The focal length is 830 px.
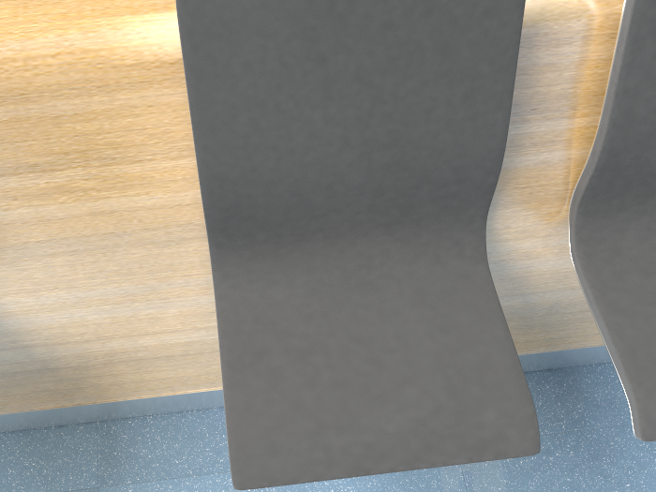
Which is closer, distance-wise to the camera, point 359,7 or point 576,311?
point 359,7

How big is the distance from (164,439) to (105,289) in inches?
15.2

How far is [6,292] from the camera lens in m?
1.47

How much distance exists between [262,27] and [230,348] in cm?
53

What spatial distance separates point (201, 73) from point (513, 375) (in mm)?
690

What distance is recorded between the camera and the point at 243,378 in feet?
4.44

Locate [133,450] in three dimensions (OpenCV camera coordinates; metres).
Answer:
(-0.40, 0.42, 1.68)

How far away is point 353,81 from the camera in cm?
124

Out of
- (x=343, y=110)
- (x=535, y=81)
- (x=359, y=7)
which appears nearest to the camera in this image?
(x=359, y=7)

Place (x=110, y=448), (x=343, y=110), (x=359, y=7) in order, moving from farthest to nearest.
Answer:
1. (x=110, y=448)
2. (x=343, y=110)
3. (x=359, y=7)

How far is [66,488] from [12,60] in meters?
0.88

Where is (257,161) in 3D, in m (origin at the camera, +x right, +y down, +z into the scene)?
(-0.11, -0.13, 1.30)

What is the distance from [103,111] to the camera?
50.3 inches

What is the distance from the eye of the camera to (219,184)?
51.6 inches

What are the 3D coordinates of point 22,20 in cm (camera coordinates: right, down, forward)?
(-46, -34, 122)

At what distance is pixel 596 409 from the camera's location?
178cm

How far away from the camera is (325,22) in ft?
3.88

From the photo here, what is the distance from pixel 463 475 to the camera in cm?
169

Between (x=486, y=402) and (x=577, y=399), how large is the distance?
1.74ft

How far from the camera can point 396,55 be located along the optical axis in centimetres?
123

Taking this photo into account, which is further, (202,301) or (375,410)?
(202,301)

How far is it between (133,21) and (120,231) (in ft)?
1.21
